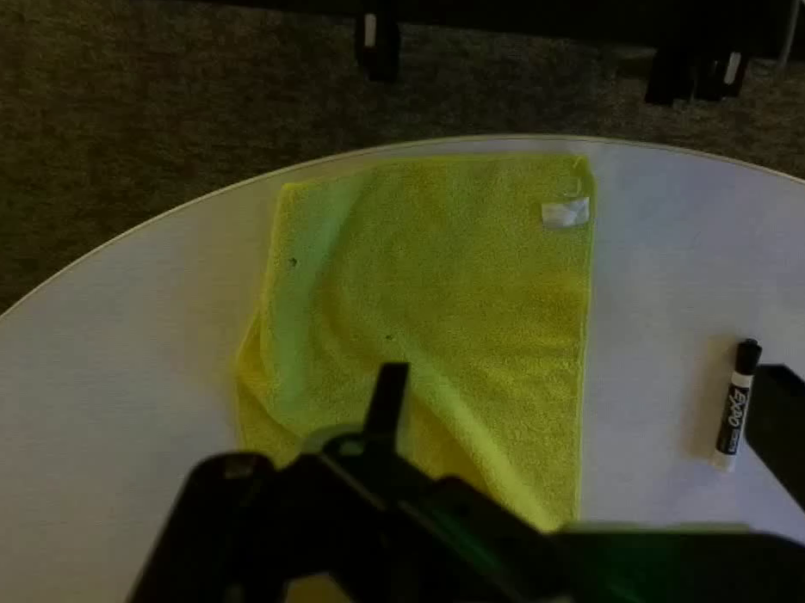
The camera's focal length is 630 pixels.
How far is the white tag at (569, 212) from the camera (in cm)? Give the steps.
Physical size ≈ 3.5 cm
Edges: (542, 217), (588, 210)
Size in the image = √((588 - 542)² + (217 - 210)²) = 47 px
Depth = focal length × physical size / size in the image = 630 × 3.5 / 47 = 46.9 cm
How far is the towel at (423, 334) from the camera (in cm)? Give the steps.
Physical size ≈ 27.1 cm
Edges: (251, 325), (584, 343)
Size in the image = √((584 - 251)² + (343 - 325)²) = 333 px
Depth = focal length × physical size / size in the image = 630 × 27.1 / 333 = 51.3 cm
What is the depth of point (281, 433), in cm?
54.4
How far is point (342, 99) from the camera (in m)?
1.197
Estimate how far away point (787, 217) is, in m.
0.482
